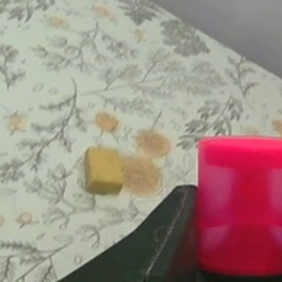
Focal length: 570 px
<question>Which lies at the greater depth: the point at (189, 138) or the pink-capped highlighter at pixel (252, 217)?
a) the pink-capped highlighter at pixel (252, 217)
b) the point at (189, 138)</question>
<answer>b)</answer>
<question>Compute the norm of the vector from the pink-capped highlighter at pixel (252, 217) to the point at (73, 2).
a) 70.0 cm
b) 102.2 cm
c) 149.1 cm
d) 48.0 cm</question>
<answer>d)</answer>
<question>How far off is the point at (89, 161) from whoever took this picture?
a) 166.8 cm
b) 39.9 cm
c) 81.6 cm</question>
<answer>b)</answer>
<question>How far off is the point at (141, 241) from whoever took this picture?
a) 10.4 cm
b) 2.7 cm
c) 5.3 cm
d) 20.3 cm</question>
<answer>a)</answer>
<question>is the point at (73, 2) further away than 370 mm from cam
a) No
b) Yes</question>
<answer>b)</answer>
